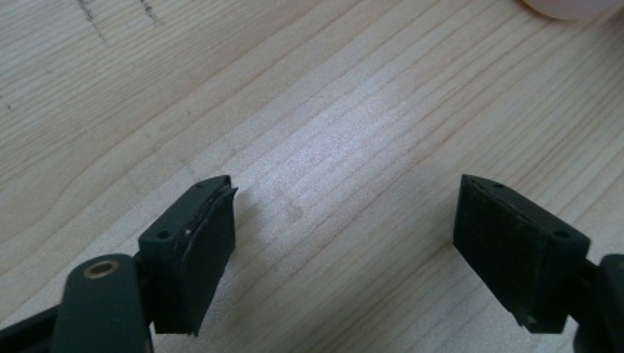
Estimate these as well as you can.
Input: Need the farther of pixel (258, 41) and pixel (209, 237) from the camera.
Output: pixel (258, 41)
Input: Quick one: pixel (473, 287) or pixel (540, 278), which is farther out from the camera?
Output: pixel (473, 287)
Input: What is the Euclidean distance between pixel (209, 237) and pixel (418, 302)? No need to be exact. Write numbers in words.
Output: seven centimetres
